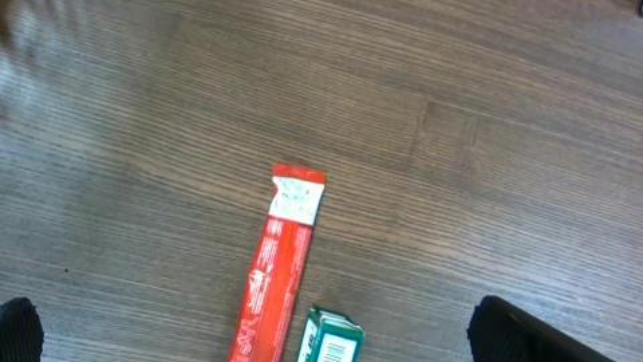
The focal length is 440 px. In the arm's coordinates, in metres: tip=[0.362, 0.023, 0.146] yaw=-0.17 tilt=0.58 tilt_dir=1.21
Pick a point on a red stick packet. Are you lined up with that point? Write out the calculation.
Red stick packet: pixel (300, 184)
Where the gripper would land: (222, 254)
Offset right in the image ≈ 0.044 m
Offset up in the image ≈ 0.042 m
Image right, in the arm's axes = (cos(yaw), sin(yaw)) = (cos(-0.17), sin(-0.17)) = (0.986, -0.169)
Image up, in the arm's axes = (-sin(yaw), cos(yaw)) = (0.169, 0.986)
Move = offset right × image right + offset up × image up = 0.044 × (0.986, -0.169) + 0.042 × (0.169, 0.986) = (0.050, 0.034) m
Goal = tip + move = (0.362, 0.023) + (0.050, 0.034) = (0.412, 0.057) m
Distance to move = √(0.050² + 0.034²) = 0.060 m
Lined up (within 0.02 m)? 0.060 ≥ 0.02, so no
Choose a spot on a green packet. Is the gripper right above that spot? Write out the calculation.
Green packet: pixel (332, 335)
Where the gripper would land: (222, 254)
Offset right in the image ≈ 0.055 m
Offset up in the image ≈ -0.038 m
Image right, in the arm's axes = (cos(yaw), sin(yaw)) = (cos(-0.17), sin(-0.17)) = (0.986, -0.169)
Image up, in the arm's axes = (-sin(yaw), cos(yaw)) = (0.169, 0.986)
Move = offset right × image right + offset up × image up = 0.055 × (0.986, -0.169) + (-0.038) × (0.169, 0.986) = (0.048, -0.047) m
Goal = tip + move = (0.362, 0.023) + (0.048, -0.047) = (0.410, -0.024) m
Distance to move = √(0.048² + (-0.047)²) = 0.067 m
Lined up (within 0.02 m)? 0.067 ≥ 0.02, so no
